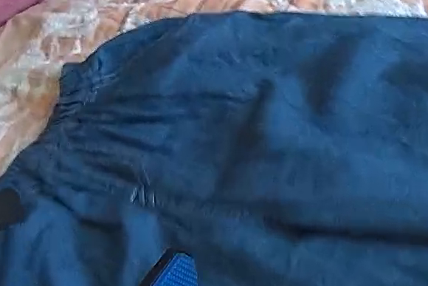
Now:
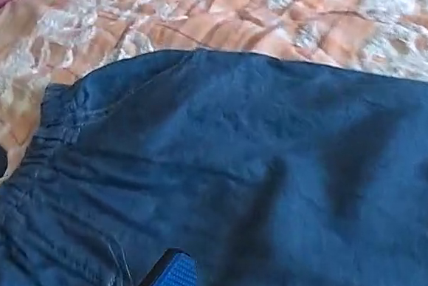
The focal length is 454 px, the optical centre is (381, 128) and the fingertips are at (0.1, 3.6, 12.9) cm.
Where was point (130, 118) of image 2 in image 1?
[141, 70]
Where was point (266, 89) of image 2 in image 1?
[251, 33]
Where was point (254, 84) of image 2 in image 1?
[241, 31]
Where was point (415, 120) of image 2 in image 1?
[374, 39]
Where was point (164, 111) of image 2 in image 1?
[170, 58]
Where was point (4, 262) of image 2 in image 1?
[37, 197]
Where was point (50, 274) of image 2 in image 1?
[80, 198]
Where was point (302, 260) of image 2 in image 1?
[290, 144]
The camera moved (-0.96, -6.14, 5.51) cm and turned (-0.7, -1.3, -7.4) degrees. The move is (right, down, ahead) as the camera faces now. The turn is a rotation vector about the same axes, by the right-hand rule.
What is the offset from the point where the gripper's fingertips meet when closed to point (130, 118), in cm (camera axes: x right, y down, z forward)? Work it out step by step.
In image 1: (141, 70)
Lens distortion: too large to triangulate
Depth ≈ 24.6 cm
Right of the camera ≈ -15.2 cm
Down from the camera ≈ -0.6 cm
From the fingertips = (right, down, depth) - fingertips = (-15.2, -0.6, 24.6) - (0.1, 3.6, 12.9) = (-15.3, -4.2, 11.7) cm
Is that point where the fingertips would close? no
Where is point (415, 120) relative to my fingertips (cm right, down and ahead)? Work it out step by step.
In image 1: (374, 39)
Lens distortion: small
With the camera's turn undone = (374, 39) rotated by (0.7, 1.3, 7.4) degrees = (396, 34)
Shift in y = 34 - 120 = -86 px
Pixels from centre = 34 - 128 = -94 px
Depth = (focal length · move down - pixels from centre · move ahead) / shift = (454 · (-6.14) - (-94) · 5.51) / (-86) = (-2787.56 - (-517.94)) / (-86) = -2269.62 / (-86) = 26.4 cm
Right of the camera = (x - centre x) · depth / focal length = (415 - 381) · 26.4 / 454 = 2.0 cm
Down from the camera = (y - centre y) · depth / focal length = (120 - 128) · 26.4 / 454 = -0.5 cm
From the fingertips = (right, down, depth) - fingertips = (2.0, -0.5, 26.4) - (0.1, 3.6, 12.9) = (1.9, -4.1, 13.5) cm
Is that point where the fingertips would close? no
